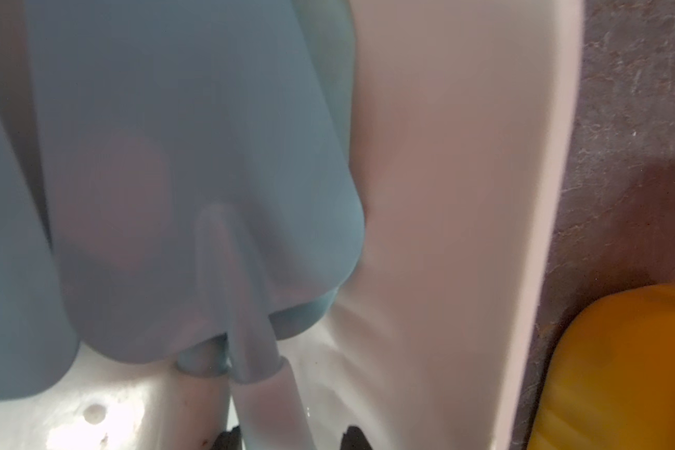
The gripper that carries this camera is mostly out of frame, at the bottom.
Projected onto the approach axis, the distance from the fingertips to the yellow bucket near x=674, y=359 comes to 5cm.
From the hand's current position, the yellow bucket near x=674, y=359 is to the right.
